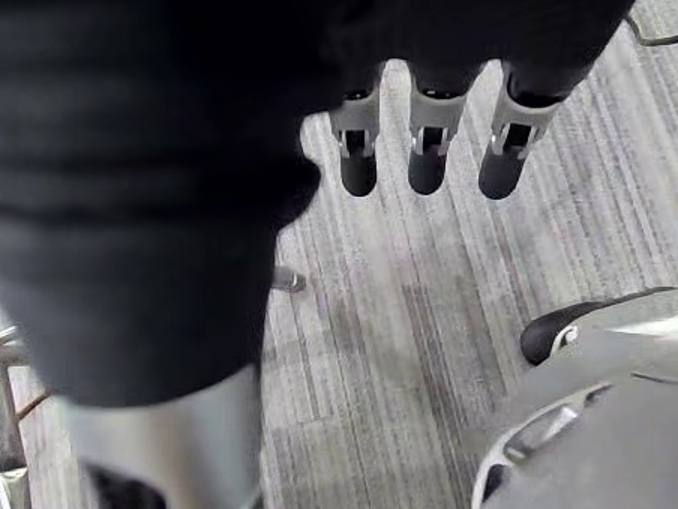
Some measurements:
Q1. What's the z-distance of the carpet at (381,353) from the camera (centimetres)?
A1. 62.1 cm, roughly.

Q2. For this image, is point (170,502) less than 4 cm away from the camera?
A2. No

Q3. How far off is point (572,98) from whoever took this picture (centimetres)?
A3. I'd estimate 58.0 cm.

